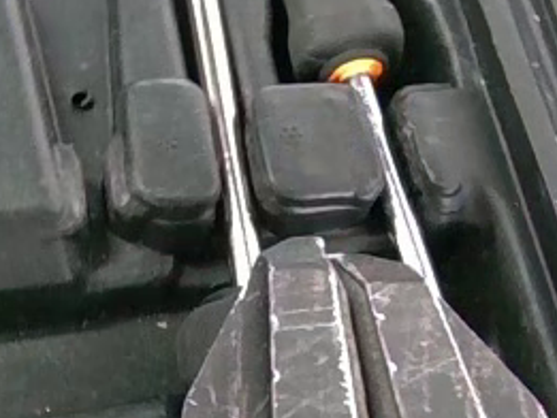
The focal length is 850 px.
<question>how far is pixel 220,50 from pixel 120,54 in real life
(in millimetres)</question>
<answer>~15 millimetres</answer>
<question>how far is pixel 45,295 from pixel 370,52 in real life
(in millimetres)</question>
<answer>~61 millimetres</answer>
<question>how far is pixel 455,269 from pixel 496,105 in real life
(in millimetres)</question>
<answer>~26 millimetres</answer>
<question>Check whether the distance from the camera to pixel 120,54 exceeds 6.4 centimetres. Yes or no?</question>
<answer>Yes</answer>
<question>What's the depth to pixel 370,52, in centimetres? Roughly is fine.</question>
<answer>~13 centimetres</answer>
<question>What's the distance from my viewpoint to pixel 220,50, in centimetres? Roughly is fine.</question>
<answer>~13 centimetres</answer>
